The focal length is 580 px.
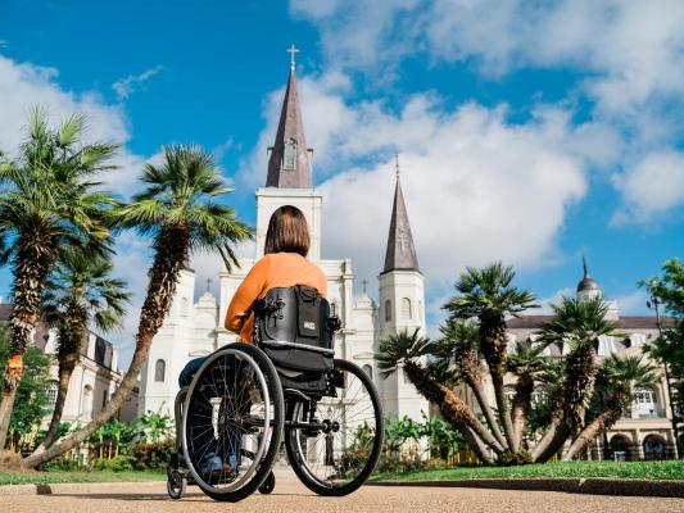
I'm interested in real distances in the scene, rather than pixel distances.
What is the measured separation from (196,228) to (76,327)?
17.9ft

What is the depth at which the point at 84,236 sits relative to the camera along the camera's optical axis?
14.2m

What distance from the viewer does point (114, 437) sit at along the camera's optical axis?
2968 centimetres

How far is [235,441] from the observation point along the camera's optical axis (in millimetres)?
3663

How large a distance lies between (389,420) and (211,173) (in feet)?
70.6

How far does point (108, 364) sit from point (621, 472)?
55.4 meters

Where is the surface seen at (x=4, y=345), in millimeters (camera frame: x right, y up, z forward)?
(-20061, -5302, 34105)

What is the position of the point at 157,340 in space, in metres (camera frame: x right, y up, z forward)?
(-12.18, -5.54, 37.99)

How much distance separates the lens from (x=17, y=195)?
1255 centimetres

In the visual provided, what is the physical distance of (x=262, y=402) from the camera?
140 inches

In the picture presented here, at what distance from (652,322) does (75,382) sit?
2134 inches

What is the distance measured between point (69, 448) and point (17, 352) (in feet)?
9.32

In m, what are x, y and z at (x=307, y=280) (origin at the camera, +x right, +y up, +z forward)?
(-0.24, -0.17, 4.06)

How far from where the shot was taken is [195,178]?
15086 mm

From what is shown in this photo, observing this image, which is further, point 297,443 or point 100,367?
point 100,367

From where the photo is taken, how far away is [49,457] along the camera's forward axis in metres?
13.7

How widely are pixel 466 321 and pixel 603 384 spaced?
532 centimetres

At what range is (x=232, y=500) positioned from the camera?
3384mm

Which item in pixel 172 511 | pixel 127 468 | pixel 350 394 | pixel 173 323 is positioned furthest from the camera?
pixel 173 323

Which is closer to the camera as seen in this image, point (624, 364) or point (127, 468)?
point (624, 364)

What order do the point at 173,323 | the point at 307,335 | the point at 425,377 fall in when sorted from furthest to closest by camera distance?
the point at 173,323 > the point at 425,377 > the point at 307,335

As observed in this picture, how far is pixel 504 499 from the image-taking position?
4.53 m

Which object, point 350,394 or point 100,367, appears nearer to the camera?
point 350,394
